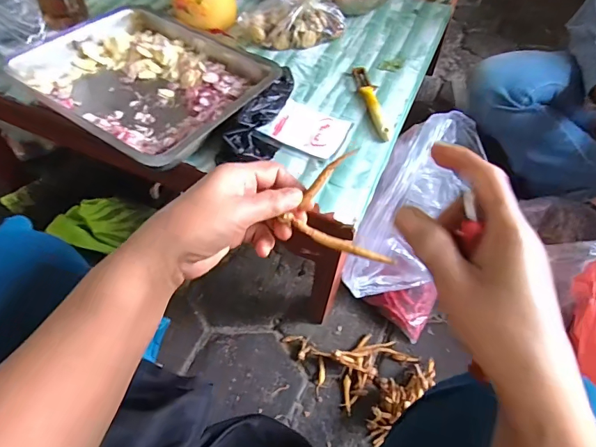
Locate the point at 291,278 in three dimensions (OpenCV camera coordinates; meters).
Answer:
(-0.013, 0.116, 0.858)

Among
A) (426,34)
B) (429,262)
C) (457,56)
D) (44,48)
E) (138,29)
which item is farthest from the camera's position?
(457,56)

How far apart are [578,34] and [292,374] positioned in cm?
90.7

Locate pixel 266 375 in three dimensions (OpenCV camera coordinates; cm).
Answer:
(-5.7, 27.5, 73.5)

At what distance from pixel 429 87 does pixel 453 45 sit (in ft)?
0.859

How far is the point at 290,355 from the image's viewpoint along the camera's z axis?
75.7cm

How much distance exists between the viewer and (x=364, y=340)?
0.775 metres

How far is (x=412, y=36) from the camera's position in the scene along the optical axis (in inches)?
30.63

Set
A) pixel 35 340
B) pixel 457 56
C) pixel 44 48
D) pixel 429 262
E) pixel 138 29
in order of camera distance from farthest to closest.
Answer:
pixel 457 56
pixel 138 29
pixel 44 48
pixel 35 340
pixel 429 262

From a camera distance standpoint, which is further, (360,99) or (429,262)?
(360,99)

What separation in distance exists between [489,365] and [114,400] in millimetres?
253

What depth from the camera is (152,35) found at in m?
0.696

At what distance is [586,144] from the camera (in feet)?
2.802

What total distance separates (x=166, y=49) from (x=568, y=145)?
81.6 centimetres

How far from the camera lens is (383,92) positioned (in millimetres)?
681

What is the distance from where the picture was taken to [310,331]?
780 millimetres

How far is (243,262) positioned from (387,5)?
2.026 feet

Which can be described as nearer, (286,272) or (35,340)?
(35,340)

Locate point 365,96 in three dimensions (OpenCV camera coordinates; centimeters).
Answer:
(11.0, -20.5, 65.3)

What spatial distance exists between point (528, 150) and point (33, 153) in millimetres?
1108

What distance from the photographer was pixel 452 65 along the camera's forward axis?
131.5 centimetres

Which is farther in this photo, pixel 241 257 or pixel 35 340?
pixel 241 257

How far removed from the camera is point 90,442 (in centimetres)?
29.1
